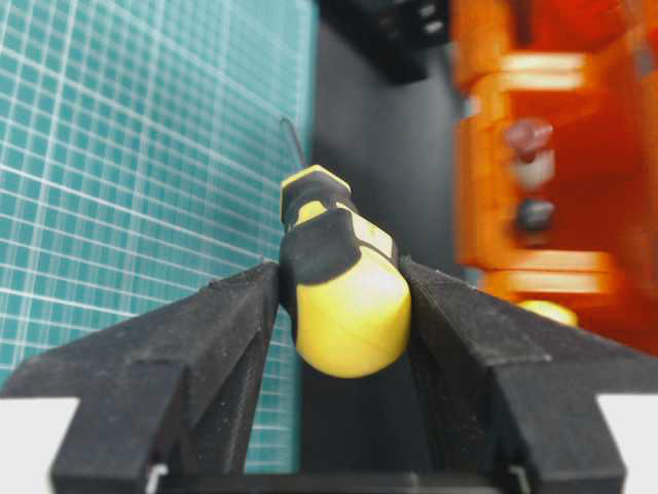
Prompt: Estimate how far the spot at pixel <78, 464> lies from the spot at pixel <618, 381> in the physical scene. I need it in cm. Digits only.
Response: 6.5

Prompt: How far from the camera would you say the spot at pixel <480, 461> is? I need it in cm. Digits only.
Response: 10.6

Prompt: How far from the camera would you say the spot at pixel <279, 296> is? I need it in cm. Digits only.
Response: 15.0

